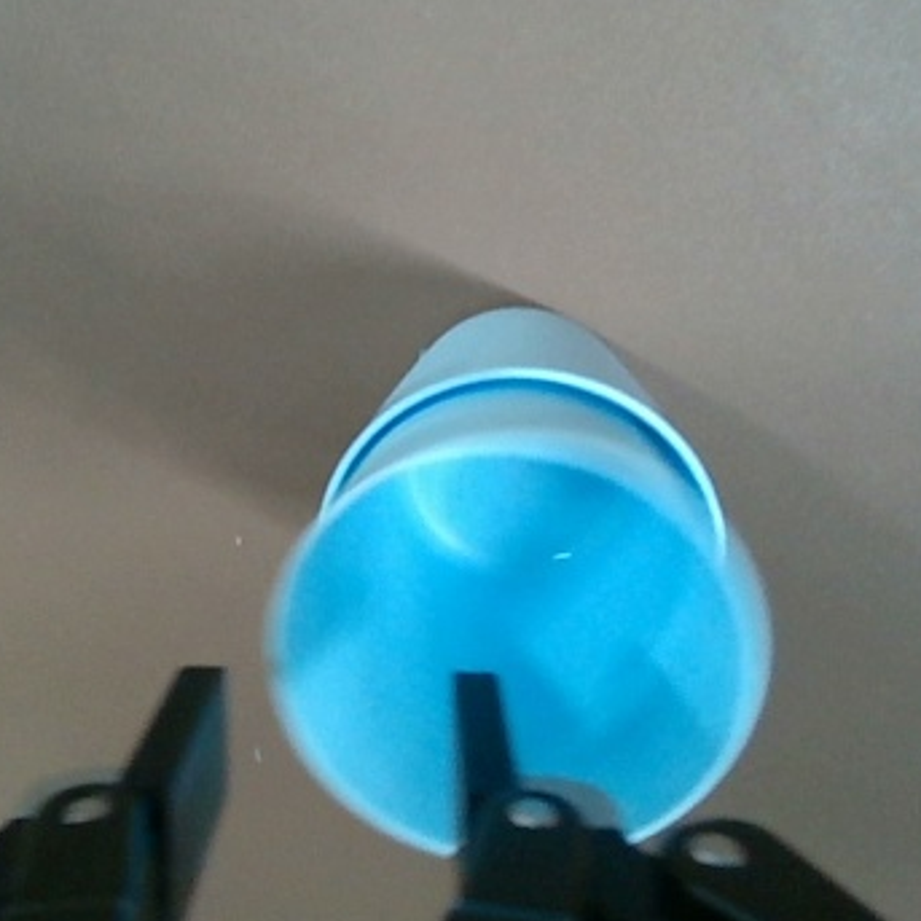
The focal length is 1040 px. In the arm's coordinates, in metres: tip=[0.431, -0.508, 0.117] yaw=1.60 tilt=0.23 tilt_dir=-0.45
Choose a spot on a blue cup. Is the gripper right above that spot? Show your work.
Blue cup: pixel (519, 524)
Going straight down, the gripper lands at: (346, 723)
Error right in the image ~ 0.030 m
Error up in the image ~ -0.012 m, after correcting for the viewing angle (in raw pixels, the point is above the landing spot)
Image right, in the arm's axes = (cos(yaw), sin(yaw)) = (cos(1.60), sin(1.60)) = (-0.029, 1.000)
Image up, in the arm's axes = (-sin(yaw), cos(yaw)) = (-1.000, -0.029)
Move = error right * image right + error up * image up = 0.030 * (-0.029, 1.000) + (-0.012) * (-1.000, -0.029) = (0.011, 0.030) m
Target = tip + move = (0.431, -0.508) + (0.011, 0.030) = (0.442, -0.478) m
Distance to move = sqrt(0.011**2 + 0.030**2) = 0.032 m
Lined up (within 0.02 m)? 0.032 >= 0.02, so no
